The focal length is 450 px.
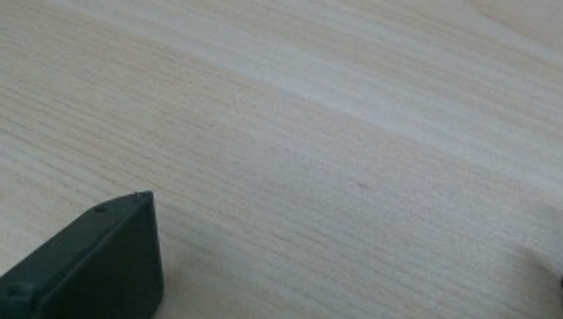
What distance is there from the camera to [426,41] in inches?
5.21

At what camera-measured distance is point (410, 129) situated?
11.7 centimetres

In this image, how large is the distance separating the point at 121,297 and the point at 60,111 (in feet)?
0.251

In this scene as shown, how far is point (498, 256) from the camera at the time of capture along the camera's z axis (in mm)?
98

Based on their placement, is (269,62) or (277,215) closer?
(277,215)

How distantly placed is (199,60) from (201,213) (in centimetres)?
5.0

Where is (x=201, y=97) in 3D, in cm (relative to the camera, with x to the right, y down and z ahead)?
(-2.2, -1.7, 12.8)

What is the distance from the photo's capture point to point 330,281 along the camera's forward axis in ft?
0.325

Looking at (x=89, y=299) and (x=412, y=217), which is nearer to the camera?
(x=89, y=299)

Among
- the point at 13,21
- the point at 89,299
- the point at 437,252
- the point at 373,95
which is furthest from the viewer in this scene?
the point at 13,21

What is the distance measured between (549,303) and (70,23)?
0.510ft

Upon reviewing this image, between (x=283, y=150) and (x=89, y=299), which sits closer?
(x=89, y=299)

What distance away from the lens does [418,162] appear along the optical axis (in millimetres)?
112

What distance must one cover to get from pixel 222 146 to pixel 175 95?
2.3 cm

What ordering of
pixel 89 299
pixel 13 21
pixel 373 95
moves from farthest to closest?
pixel 13 21, pixel 373 95, pixel 89 299

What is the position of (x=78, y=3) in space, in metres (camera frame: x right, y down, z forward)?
(-0.065, -0.050, 0.152)

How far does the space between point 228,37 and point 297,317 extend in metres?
0.086

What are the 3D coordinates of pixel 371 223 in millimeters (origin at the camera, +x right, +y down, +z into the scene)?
(22, 16, 105)

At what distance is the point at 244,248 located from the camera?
0.344 ft

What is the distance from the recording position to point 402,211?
106mm

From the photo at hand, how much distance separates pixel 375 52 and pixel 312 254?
0.065 meters

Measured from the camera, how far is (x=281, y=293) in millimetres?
99

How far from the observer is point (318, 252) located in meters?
0.103
